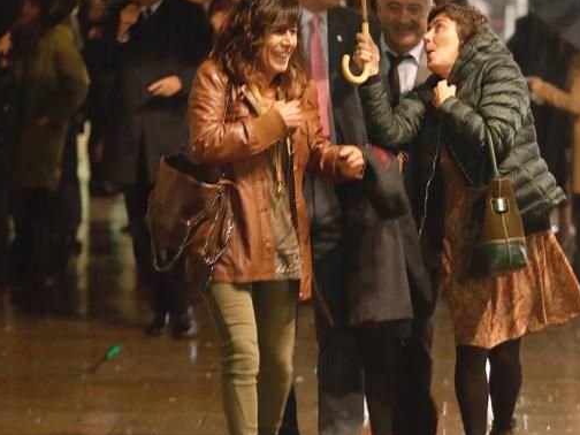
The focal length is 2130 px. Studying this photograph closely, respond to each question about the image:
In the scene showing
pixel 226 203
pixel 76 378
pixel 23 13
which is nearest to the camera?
pixel 226 203

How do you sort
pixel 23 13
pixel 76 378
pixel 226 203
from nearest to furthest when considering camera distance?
pixel 226 203 → pixel 76 378 → pixel 23 13

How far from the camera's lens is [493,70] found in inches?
292

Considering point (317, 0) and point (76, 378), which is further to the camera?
point (76, 378)

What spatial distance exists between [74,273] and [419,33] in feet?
22.7

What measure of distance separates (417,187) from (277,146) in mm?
643

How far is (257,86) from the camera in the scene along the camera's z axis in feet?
23.8

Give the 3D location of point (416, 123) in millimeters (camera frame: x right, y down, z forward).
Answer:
(441, -328, 7453)

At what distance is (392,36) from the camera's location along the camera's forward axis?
7.76m

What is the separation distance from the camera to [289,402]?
7863mm

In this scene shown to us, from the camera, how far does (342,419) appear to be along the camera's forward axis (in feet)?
24.9

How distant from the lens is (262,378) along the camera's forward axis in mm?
7383

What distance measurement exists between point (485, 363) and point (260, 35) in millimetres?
1420

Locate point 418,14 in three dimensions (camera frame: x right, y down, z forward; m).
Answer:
(0.46, -0.74, 7.71)

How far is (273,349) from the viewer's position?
24.1ft

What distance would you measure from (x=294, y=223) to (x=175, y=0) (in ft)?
13.2

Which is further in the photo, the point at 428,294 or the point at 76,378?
the point at 76,378

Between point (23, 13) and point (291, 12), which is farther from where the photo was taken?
point (23, 13)

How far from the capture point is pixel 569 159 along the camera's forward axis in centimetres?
1350

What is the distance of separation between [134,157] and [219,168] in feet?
13.4

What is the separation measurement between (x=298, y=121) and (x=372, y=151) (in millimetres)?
396

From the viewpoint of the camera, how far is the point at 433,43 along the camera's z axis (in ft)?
24.6

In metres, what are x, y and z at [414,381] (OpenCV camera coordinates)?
(0.46, 0.60, 7.79)
